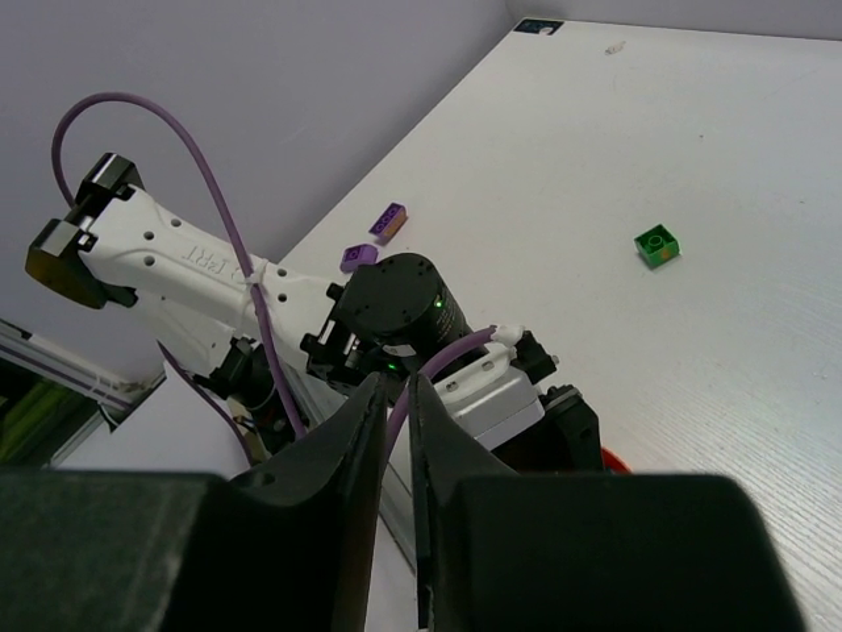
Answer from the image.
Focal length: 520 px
Measure the width of the green lego near (655, 244) from the image. -> 0.039 meters
Depth-wise, the green lego near (655, 244) or the purple lego near (392, 217): which comes first? -> the green lego
